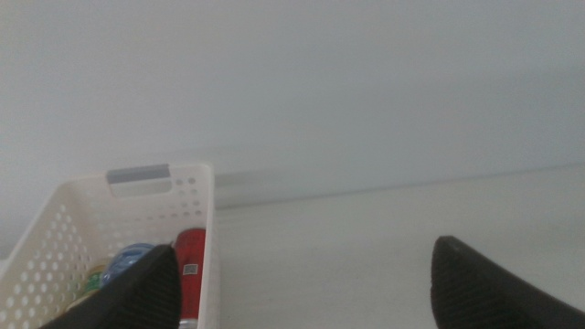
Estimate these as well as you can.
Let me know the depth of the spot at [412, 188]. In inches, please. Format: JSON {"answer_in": 26.8}
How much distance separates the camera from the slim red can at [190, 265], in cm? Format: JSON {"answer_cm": 47.2}
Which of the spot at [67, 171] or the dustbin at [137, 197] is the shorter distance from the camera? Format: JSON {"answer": "dustbin at [137, 197]"}
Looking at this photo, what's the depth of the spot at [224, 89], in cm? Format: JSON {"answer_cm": 54.2}
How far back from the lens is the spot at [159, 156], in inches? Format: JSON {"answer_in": 23.2}
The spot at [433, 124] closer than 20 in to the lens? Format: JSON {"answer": false}
